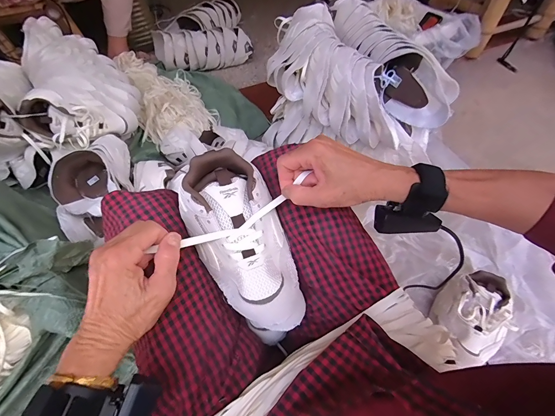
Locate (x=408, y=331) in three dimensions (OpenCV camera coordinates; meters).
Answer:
(0.144, 0.136, 0.326)

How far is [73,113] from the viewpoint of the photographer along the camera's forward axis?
2.166ft

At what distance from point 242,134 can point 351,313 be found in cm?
62.0

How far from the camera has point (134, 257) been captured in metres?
0.264

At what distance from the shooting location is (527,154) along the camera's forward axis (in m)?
1.009

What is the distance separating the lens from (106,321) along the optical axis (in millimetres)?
252

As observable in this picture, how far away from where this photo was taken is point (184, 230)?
361mm

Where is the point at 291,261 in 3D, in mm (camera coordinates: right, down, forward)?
(18, 68, 373)

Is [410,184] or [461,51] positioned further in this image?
[461,51]

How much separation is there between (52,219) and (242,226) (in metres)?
0.542

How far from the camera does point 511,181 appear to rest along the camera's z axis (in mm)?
282

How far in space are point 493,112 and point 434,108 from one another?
64.7 cm

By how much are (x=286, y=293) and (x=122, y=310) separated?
0.549 ft

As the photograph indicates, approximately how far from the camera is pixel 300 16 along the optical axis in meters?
0.694

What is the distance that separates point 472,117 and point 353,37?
60.6 cm

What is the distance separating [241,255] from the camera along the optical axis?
12.92 inches

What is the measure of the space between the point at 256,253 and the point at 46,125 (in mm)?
682

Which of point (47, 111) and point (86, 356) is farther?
point (47, 111)

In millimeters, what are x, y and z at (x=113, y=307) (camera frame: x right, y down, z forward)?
(-145, 87, 255)

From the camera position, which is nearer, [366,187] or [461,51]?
[366,187]

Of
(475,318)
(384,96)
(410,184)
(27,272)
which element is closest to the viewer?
(410,184)

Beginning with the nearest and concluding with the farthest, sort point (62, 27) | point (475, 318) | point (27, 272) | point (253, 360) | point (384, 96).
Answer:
point (253, 360) → point (27, 272) → point (475, 318) → point (384, 96) → point (62, 27)

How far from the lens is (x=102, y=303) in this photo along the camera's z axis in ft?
0.838
